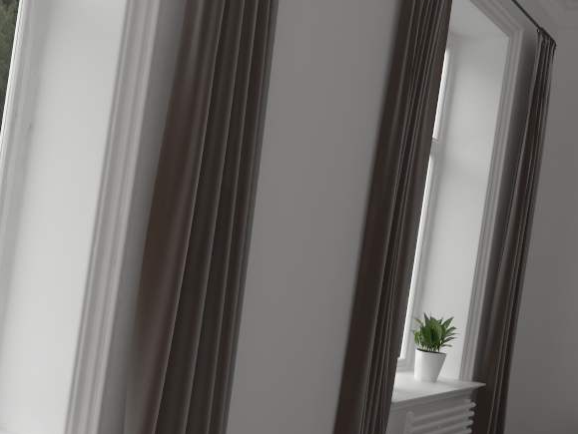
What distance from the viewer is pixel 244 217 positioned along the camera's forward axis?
2.53 metres

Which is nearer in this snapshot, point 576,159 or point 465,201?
point 465,201

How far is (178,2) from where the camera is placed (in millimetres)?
2431

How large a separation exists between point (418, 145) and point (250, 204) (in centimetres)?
140

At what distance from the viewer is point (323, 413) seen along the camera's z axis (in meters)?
3.50

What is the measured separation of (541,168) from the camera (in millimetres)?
5737

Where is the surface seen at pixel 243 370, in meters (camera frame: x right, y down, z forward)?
(-0.15, 0.51, 2.94)

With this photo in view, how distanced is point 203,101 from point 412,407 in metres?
2.44

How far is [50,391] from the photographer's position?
7.55ft

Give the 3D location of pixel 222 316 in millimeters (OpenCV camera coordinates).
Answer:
(-188, 280, 2473)

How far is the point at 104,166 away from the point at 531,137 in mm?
3407

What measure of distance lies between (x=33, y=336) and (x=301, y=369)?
48.5 inches

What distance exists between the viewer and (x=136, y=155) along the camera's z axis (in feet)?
7.64

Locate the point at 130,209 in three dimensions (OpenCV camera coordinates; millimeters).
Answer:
(-422, -21, 2329)

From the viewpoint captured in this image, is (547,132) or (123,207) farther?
(547,132)

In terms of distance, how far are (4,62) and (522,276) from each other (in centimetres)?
370

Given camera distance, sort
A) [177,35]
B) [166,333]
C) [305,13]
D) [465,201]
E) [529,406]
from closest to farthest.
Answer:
[166,333], [177,35], [305,13], [465,201], [529,406]

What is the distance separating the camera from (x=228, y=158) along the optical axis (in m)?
2.49

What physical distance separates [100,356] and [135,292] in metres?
0.20

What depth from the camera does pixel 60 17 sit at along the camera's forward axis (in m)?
2.41

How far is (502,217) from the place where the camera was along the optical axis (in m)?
5.24

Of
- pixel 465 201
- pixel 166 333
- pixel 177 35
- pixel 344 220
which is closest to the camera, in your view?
pixel 166 333

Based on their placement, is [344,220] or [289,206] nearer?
[289,206]
